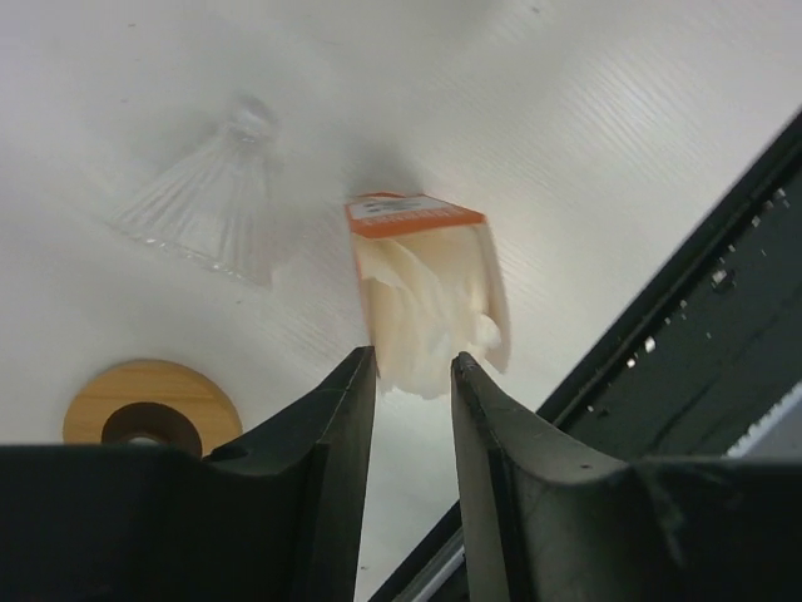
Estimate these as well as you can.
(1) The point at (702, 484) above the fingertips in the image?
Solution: no
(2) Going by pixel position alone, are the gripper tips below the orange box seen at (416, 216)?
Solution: yes
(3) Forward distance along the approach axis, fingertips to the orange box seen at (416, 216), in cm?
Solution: roughly 7.7 cm
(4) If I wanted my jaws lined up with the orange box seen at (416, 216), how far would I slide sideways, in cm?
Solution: 0.2 cm right
